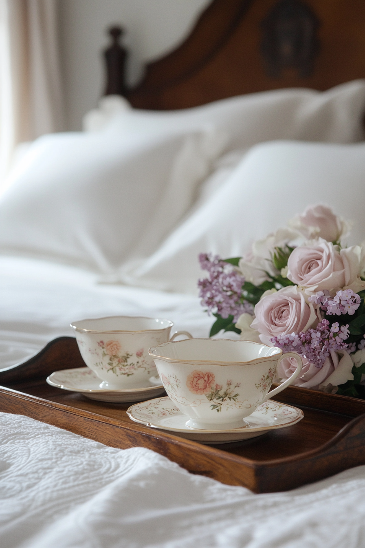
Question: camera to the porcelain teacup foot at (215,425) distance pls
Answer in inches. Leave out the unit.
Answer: 28.2

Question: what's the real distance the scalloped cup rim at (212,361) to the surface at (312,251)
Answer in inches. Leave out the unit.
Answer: 8.0

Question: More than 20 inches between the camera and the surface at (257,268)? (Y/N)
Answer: Y.

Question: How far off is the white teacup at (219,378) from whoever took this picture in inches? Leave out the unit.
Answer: 27.6

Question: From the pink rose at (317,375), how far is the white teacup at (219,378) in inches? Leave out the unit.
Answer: 6.1

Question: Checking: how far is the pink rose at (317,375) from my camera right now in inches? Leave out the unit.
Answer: 32.3

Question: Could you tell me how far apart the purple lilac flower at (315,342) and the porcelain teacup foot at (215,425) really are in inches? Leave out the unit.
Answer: 5.5

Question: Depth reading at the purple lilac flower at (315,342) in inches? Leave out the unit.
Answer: 31.4

